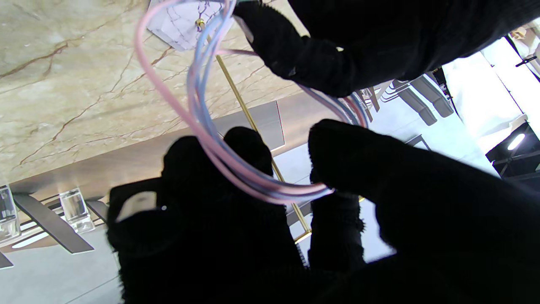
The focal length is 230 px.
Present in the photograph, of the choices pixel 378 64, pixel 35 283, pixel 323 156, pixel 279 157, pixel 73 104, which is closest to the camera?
pixel 323 156

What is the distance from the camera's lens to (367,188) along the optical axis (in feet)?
0.22

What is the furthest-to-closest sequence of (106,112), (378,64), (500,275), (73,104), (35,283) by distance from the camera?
1. (35,283)
2. (106,112)
3. (73,104)
4. (378,64)
5. (500,275)

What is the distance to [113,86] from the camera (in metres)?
0.29

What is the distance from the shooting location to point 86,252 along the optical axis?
40.6 cm

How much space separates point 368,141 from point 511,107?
5.62 metres

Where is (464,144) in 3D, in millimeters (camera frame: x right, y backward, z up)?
(911, -1067, 35)

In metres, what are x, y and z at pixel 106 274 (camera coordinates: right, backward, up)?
(-0.291, -0.405, -0.217)

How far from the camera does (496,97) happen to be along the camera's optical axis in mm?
3823

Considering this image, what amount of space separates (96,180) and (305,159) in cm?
49.0

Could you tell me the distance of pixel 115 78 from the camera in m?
0.28

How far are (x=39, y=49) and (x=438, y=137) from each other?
1.27 m

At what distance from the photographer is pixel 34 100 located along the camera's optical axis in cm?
24.9

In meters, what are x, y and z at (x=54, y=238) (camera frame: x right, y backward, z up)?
(-0.378, -0.398, -0.151)

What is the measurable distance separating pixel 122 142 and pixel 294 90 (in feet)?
1.34

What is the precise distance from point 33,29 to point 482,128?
5.03 m

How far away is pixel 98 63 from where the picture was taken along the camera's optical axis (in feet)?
0.81

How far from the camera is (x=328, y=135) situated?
0.08 metres

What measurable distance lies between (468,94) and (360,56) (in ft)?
16.12

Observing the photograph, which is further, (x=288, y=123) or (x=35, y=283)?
(x=288, y=123)

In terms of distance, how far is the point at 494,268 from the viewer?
1.66 inches

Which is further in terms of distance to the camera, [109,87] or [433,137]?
[433,137]

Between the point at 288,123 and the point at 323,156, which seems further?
the point at 288,123
